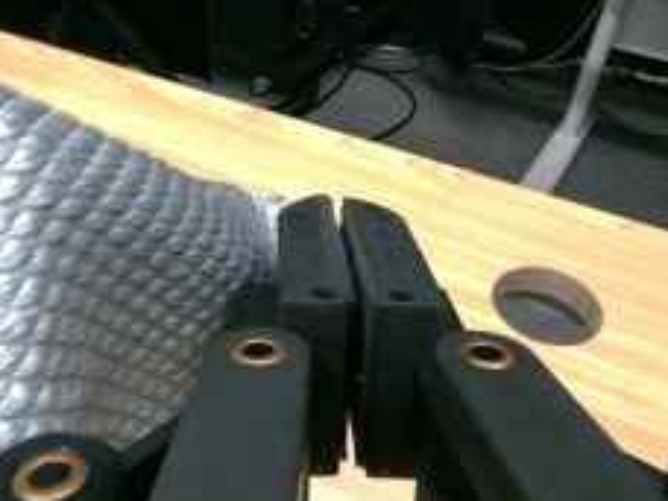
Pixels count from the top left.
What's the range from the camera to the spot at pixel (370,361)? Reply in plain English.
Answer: The estimated depth of the spot at pixel (370,361) from the camera is 8.0 centimetres.
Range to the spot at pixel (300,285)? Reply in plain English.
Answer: The estimated depth of the spot at pixel (300,285) from the camera is 8.3 centimetres.
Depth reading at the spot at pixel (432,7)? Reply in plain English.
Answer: The estimated depth of the spot at pixel (432,7) from the camera is 164.2 centimetres.
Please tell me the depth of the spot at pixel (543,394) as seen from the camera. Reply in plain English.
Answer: The spot at pixel (543,394) is at a depth of 6.7 centimetres.
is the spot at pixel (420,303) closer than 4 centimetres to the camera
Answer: No
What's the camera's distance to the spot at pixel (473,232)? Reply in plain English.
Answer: The estimated depth of the spot at pixel (473,232) from the camera is 34.2 centimetres.
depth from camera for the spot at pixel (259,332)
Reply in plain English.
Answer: The distance between the camera and the spot at pixel (259,332) comes out to 7.6 centimetres.
